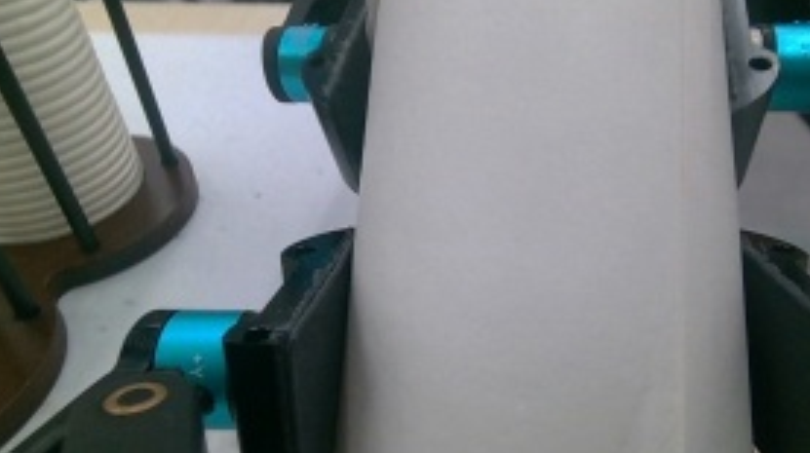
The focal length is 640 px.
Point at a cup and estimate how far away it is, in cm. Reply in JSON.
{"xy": [548, 282], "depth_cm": 8.2}
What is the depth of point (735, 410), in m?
0.083
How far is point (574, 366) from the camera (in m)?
0.080
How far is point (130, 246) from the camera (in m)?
0.262
